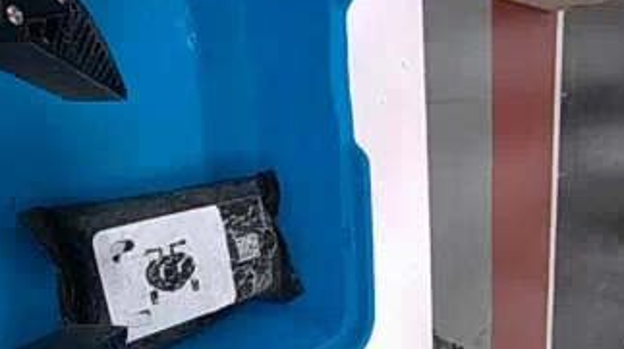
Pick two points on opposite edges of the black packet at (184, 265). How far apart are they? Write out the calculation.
Actual size ~ 12.4 cm
Endpoints: (61, 293), (285, 243)
Apparent size = sqrt((285 - 61)**2 + (293 - 243)**2) = 230 px
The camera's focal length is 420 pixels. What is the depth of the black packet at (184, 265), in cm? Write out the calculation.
Depth = focal length * actual size / apparent size = 420 * 12.4 / 230 = 22.6 cm
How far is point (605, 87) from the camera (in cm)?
323.1
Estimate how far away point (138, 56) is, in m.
0.23
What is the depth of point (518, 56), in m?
2.26
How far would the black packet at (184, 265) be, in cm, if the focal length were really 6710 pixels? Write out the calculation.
Depth = focal length * actual size / apparent size = 6710 * 12.4 / 230 = 361.8 cm
